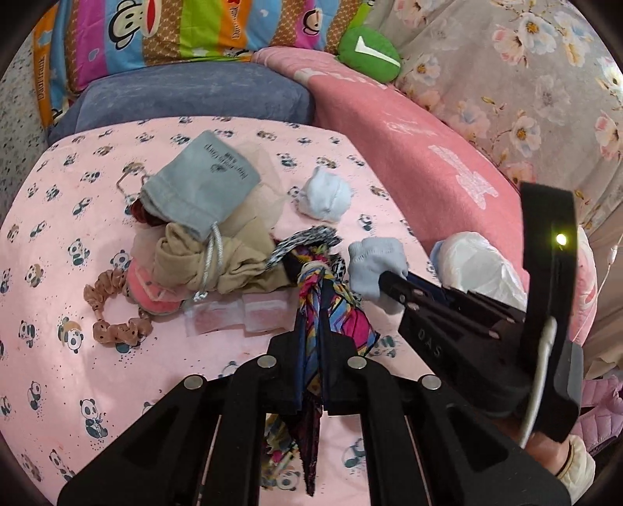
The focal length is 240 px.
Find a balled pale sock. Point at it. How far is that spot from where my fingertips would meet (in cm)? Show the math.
Where the fingertips would meet: at (311, 315), depth ≈ 13.1 cm
Balled pale sock: at (375, 255), depth ≈ 19.8 cm
Ahead = object depth − fingertip depth = 19.8 − 13.1 = 6.7 cm
Right of the fingertips ≈ 5.3 cm
Down from the fingertips ≈ -3.3 cm
Straight-line distance = √(ahead² + right² + down²) = √(6.7² + 5.3² + (-3.3)²) = 9.2 cm
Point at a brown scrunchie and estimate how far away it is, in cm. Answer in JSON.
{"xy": [111, 281], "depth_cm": 15.4}
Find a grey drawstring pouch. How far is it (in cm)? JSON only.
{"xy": [195, 192], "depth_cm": 16.4}
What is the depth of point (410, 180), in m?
0.51
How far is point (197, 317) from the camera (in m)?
0.18
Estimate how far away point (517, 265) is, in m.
0.38
